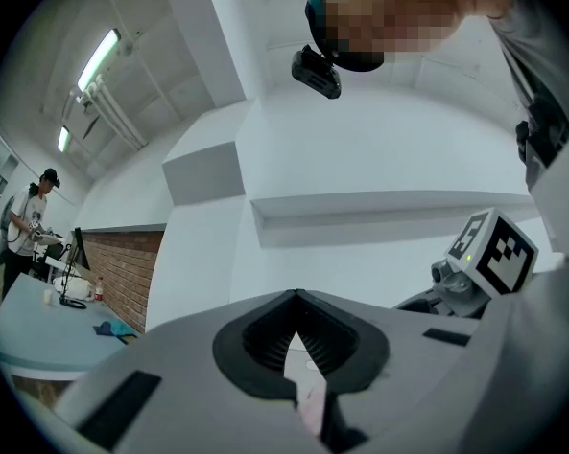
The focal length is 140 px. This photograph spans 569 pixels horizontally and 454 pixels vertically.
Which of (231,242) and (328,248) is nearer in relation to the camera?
(231,242)

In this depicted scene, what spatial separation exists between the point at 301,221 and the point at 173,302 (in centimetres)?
58.5

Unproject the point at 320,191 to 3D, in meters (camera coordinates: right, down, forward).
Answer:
(0.129, -0.128, 0.495)

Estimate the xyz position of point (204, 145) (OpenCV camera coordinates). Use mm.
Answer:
(-313, -316, 480)

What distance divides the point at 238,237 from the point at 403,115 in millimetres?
1231

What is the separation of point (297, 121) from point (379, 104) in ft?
2.14

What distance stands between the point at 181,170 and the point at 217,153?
7.72 inches

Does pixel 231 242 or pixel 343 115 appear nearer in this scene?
pixel 231 242

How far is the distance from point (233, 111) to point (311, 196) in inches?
24.09

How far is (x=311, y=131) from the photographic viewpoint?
668mm

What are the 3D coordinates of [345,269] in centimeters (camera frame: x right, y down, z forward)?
(23.3, 16.5, 51.5)

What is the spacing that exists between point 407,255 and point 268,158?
2.428ft

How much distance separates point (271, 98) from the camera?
1027 mm

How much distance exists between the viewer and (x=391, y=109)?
679 millimetres

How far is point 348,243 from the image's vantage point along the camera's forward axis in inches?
21.69

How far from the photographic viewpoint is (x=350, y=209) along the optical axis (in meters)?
0.57

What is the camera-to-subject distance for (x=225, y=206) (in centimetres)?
51.7

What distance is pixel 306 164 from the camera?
566mm

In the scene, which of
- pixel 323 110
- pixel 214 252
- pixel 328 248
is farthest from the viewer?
pixel 323 110

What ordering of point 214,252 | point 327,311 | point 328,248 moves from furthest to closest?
point 328,248
point 214,252
point 327,311

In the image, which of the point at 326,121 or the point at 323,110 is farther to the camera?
the point at 323,110

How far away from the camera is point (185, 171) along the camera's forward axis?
51.7 centimetres

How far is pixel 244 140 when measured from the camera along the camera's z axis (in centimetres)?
50.8
